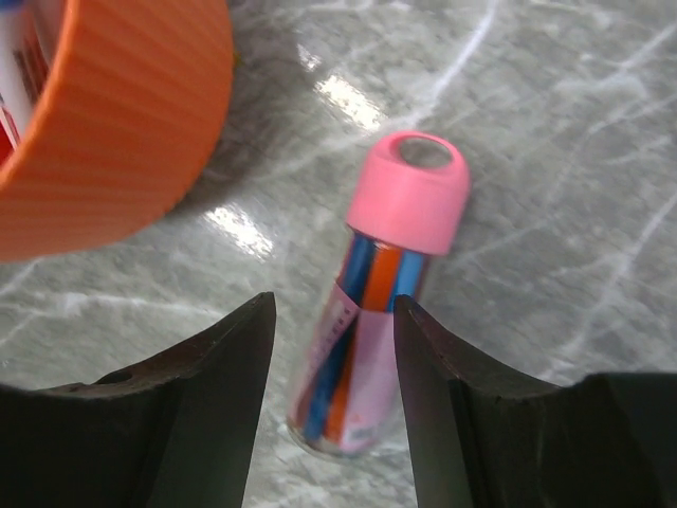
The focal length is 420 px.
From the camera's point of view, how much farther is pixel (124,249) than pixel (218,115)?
0.064 metres.

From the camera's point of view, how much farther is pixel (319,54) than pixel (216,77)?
0.044 metres.

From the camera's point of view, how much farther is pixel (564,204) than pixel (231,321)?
0.066 metres.

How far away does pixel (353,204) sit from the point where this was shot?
0.161 metres.

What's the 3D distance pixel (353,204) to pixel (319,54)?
0.070 metres.

